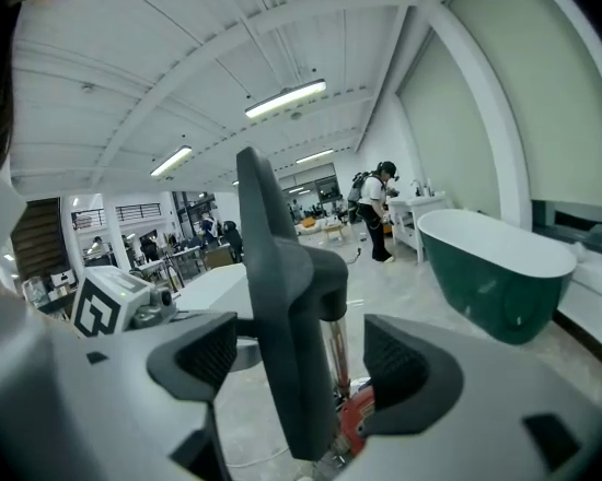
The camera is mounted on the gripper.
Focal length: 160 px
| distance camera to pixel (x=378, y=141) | 3.28 metres |
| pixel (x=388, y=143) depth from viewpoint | 2.83 metres |
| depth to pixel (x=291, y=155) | 4.44 metres |
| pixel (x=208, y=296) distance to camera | 1.13 metres |
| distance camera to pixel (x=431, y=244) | 1.07 metres |
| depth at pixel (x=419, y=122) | 1.78 metres |
